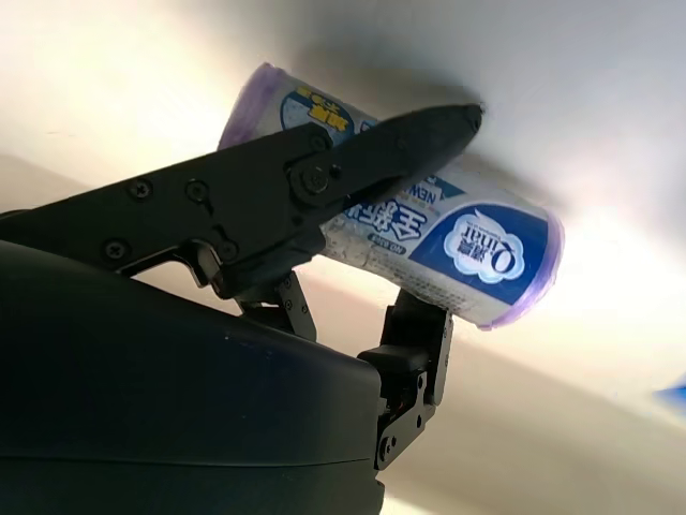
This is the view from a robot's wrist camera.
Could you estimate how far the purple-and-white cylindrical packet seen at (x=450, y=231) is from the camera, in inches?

Depth: 4.6 in.

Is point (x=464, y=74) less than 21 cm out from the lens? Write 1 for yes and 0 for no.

1

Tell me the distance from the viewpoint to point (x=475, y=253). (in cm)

About 11.8 cm from the camera.

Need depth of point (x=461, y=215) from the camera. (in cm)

Roughly 11.7 cm.

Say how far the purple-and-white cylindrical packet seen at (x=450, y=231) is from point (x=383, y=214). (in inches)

It comes to 0.8 in.

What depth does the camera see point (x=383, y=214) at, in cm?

It's roughly 11.3 cm from the lens.

